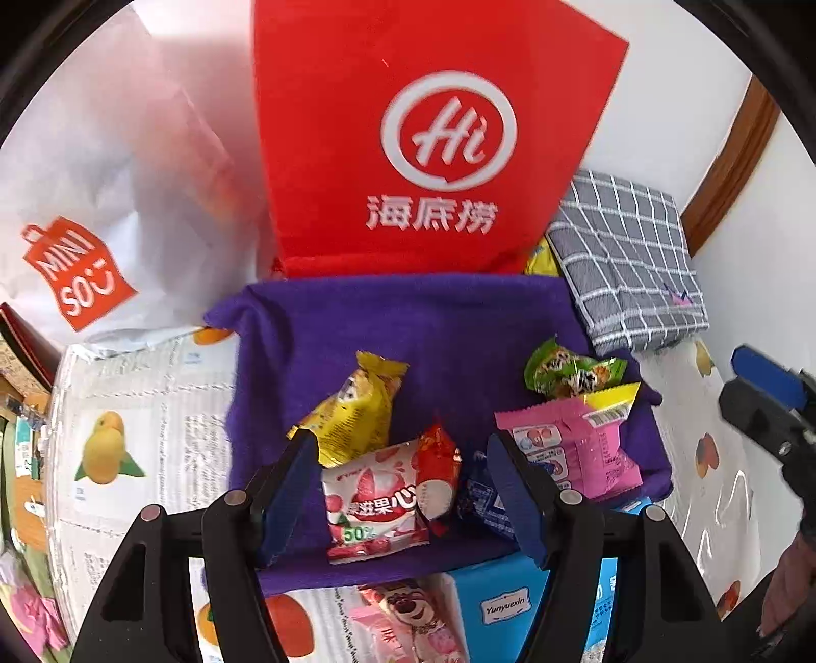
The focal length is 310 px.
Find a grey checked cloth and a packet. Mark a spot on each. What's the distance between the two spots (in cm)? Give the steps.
Grey checked cloth: pixel (616, 235), depth ≈ 30.2 cm
Packet: pixel (350, 424), depth ≈ 16.7 cm
Offset in the image plane ≈ 34.8 cm
Depth offset = 30.2 − 16.7 = 13.5 cm
Total distance = √(offset in the image plane² + depth offset²) = √(34.8² + 13.5²) = 37.3 cm
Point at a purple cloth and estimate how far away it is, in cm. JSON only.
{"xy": [465, 332], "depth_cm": 26.5}
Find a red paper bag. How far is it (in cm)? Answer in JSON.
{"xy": [426, 134], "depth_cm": 15.2}
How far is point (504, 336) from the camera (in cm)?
26.8
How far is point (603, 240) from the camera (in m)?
0.285
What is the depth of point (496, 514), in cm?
16.5
